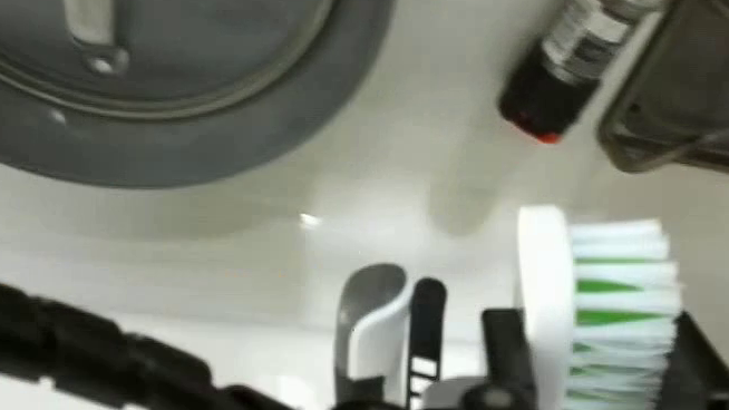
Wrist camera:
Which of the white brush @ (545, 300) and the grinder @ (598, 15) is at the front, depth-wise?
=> white brush
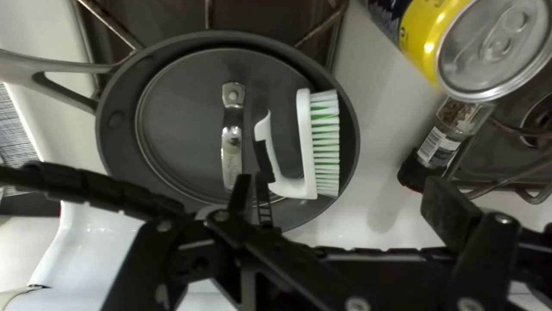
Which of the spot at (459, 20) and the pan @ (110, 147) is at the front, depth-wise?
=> spot at (459, 20)
